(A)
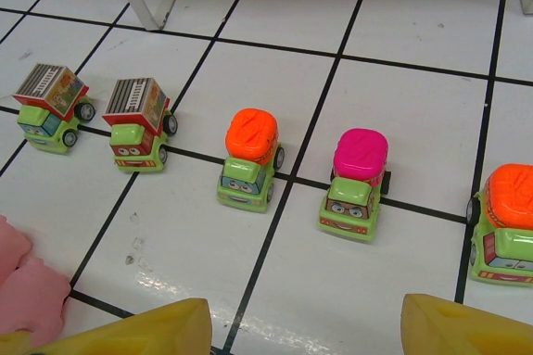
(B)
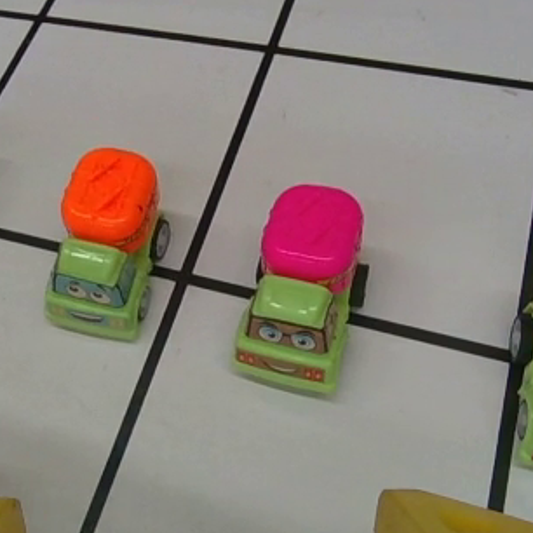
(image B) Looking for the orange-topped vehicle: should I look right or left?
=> left
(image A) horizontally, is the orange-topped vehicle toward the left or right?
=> right
